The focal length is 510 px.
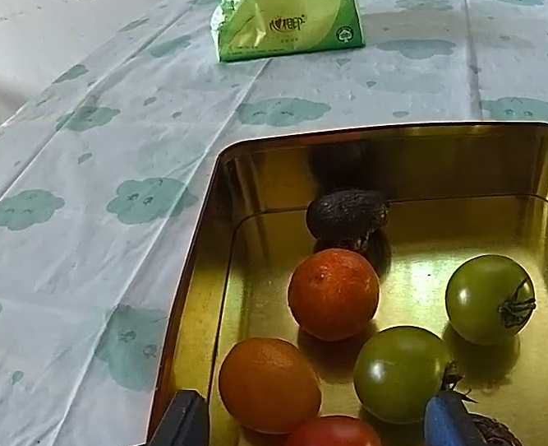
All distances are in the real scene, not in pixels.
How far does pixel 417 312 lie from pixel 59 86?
0.469 metres

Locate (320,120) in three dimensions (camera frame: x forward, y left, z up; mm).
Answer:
(351, -32, 72)

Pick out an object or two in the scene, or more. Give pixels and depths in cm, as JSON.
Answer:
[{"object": "dark wrinkled fruit", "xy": [347, 214], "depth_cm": 23.2}, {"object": "green tissue pack", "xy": [292, 15], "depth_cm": 42.8}, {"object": "gold tin", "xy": [403, 134], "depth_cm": 24.1}]

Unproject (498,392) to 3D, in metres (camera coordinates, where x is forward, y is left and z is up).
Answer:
(0.179, -0.089, -0.067)

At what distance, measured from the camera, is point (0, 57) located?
1292 millimetres

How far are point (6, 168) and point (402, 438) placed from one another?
38.6 centimetres

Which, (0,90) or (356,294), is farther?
(0,90)

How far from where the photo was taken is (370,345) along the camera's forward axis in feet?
0.568

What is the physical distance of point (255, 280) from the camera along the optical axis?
0.247m

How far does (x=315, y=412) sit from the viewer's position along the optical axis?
6.84 inches

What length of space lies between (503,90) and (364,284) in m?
0.243

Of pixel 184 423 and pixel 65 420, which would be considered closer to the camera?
pixel 184 423

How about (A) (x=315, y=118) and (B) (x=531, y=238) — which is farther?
(A) (x=315, y=118)

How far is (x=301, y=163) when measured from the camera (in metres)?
0.255

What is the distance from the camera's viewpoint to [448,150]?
0.243m

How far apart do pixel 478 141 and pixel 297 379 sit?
0.149m

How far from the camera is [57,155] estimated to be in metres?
0.391

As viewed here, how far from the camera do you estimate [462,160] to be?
0.805 ft
